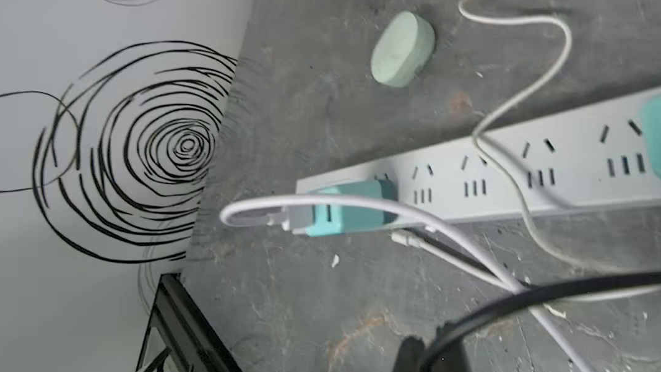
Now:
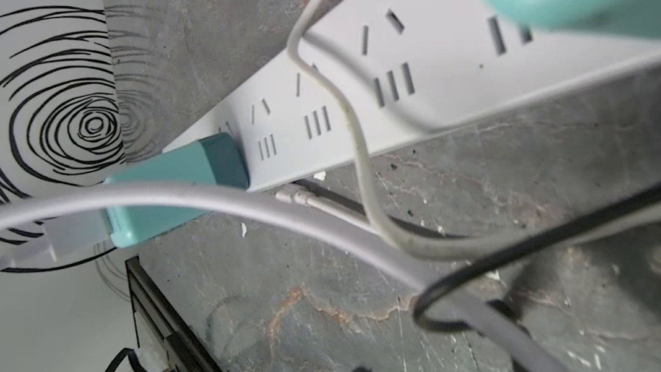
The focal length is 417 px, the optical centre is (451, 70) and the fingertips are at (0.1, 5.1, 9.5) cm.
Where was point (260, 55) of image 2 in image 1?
[402, 134]
